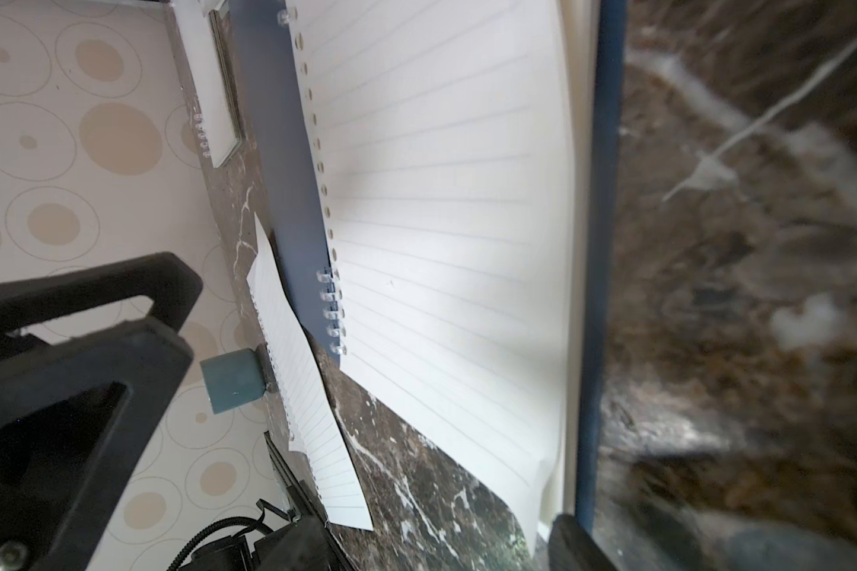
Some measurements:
Prompt: Report the horizontal and vertical correction that brings the gripper in line with the page at <432, 68>. Reply in plain English.
Response: Depth aside, aligning with the page at <432, 68> needs a move of 0.1 inches to the left and 3.7 inches up.

Prompt: Would moving the gripper 3 inches in its pointing direction leave it still before the page at <432, 68>? (Y/N)
Response: N.

